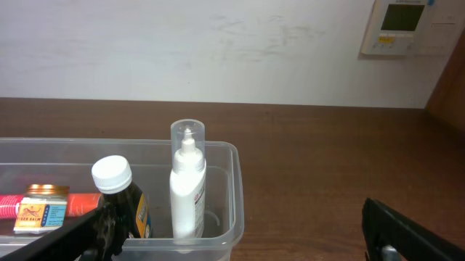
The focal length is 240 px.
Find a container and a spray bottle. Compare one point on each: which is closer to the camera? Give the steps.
Container: pixel (227, 155), depth ≈ 26.6 cm
Spray bottle: pixel (187, 184), depth ≈ 20.7 cm
Compare the depths: 20.7 < 26.6
Closer to the camera: spray bottle
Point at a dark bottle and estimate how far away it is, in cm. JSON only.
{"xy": [120, 196], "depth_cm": 20.5}
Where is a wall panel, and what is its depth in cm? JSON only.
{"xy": [405, 28], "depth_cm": 52.9}
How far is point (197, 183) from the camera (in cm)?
21.1
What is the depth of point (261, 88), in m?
0.611
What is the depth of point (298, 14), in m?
0.520
